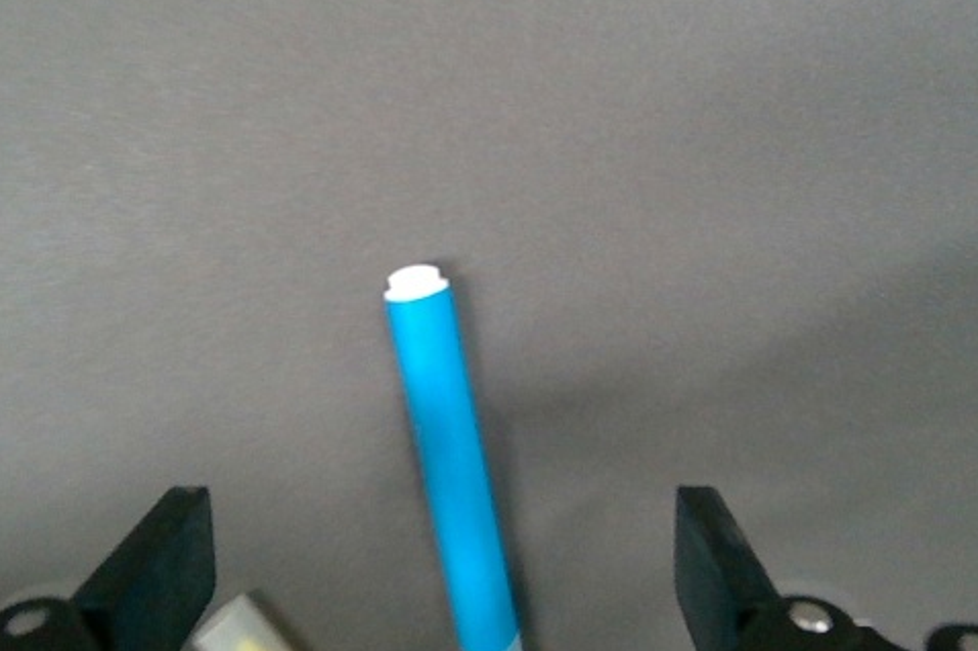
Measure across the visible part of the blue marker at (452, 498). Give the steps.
Actual size ≈ 1.5 cm
Edges: (431, 503), (489, 491)
Size in the image = √((489 - 431)² + (503 - 491)²) = 59 px
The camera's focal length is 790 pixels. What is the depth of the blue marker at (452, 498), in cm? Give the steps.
Distance = focal length · actual size / size in the image = 790 · 1.5 / 59 = 20.1 cm
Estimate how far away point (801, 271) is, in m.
0.194
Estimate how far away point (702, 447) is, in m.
0.201
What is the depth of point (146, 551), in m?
0.127
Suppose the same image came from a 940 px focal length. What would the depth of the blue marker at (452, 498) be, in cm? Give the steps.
Distance = focal length · actual size / size in the image = 940 · 1.5 / 59 = 23.9 cm
